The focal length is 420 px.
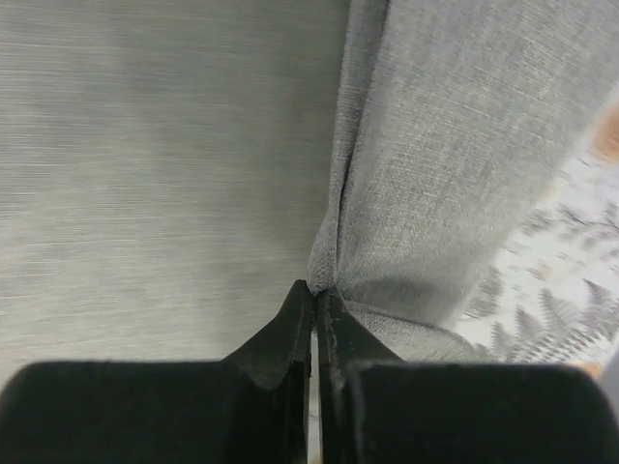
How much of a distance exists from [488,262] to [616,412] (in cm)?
33.1

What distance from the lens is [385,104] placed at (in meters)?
0.164

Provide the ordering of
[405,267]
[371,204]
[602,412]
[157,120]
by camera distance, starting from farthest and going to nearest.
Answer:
1. [405,267]
2. [371,204]
3. [157,120]
4. [602,412]

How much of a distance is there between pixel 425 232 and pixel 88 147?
14.6 cm

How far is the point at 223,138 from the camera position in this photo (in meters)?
0.164

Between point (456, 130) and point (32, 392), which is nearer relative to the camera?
point (32, 392)

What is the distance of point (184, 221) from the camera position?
18.0 cm

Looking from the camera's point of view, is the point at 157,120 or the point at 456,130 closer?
the point at 157,120

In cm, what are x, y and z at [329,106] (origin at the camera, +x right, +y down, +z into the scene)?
(0.8, -4.9, 16.5)

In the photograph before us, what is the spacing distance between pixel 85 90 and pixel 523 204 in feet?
0.674

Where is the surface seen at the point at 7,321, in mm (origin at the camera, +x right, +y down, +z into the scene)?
(-135, 40, 187)

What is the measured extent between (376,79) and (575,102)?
0.100 m

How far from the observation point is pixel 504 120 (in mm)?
185

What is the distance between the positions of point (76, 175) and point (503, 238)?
0.208m

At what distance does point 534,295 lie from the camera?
26.7 cm

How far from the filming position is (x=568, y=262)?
0.838 ft

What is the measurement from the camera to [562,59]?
0.173 metres

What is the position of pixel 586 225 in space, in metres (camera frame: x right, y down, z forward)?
(0.162, -0.004, 0.239)

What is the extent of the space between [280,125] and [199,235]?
0.060 m

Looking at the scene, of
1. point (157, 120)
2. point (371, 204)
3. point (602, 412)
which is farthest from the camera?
point (371, 204)

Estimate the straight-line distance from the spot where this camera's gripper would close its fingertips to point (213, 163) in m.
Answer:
0.065

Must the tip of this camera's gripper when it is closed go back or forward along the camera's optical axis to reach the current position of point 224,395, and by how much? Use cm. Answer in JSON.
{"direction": "back", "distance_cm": 11.7}

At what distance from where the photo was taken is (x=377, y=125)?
6.58 inches

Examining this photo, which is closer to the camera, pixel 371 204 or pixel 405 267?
pixel 371 204

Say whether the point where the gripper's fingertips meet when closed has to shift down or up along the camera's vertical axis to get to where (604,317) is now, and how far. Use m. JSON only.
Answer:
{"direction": "down", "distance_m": 0.043}

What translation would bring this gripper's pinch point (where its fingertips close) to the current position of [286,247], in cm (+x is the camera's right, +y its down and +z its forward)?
(-1.3, -1.2, 5.2)

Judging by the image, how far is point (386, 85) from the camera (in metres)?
0.161
